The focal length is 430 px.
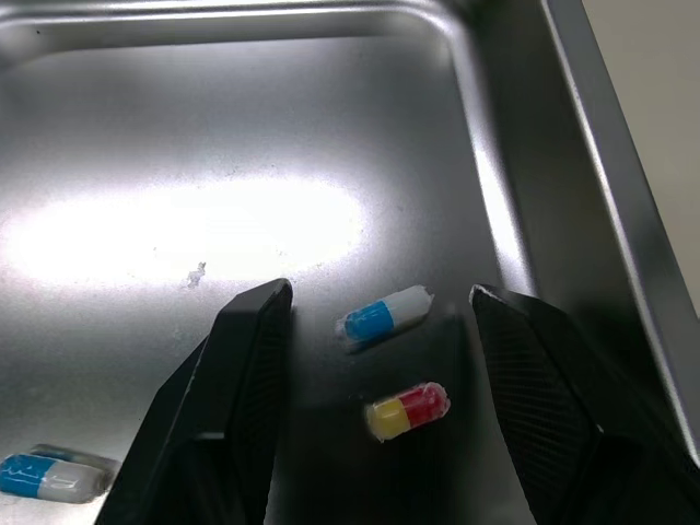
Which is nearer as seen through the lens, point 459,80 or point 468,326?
point 468,326

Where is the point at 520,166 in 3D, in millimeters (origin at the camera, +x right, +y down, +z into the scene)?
(47, -27, 118)

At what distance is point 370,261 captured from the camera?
0.113 meters

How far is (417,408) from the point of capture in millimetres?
95

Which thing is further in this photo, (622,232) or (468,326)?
(468,326)

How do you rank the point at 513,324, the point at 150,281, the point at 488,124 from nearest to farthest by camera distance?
1. the point at 513,324
2. the point at 150,281
3. the point at 488,124

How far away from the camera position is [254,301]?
3.62 inches

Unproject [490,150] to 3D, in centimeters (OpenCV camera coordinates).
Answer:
(4.1, -3.4, 12.5)

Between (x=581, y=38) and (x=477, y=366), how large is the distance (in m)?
0.085

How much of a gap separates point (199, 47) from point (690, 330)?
5.75 inches

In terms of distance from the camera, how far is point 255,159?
0.393 feet

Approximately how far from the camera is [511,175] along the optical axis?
121 millimetres

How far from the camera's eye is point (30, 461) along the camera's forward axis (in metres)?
0.088

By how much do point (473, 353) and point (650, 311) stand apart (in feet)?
0.132

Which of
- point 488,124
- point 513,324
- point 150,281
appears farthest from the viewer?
point 488,124

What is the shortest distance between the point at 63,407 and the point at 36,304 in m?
0.026

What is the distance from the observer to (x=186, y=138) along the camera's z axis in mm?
120

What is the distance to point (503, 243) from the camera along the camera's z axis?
117 mm

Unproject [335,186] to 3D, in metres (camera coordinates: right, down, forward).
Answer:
(-0.004, -0.022, 0.119)

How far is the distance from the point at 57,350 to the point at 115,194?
1.66 inches

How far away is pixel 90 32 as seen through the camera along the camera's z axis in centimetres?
12.9

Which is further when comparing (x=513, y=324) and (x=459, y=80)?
(x=459, y=80)

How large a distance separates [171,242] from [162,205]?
0.037 ft
